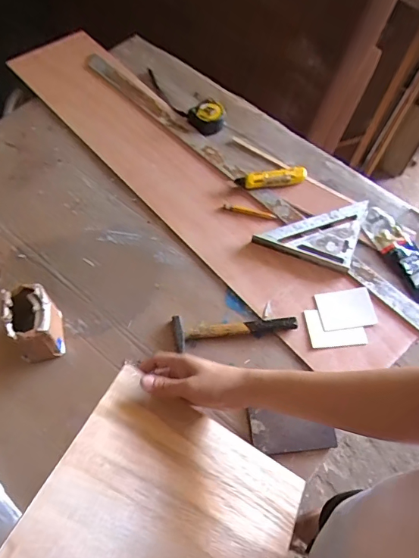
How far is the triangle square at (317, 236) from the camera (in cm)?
81.4
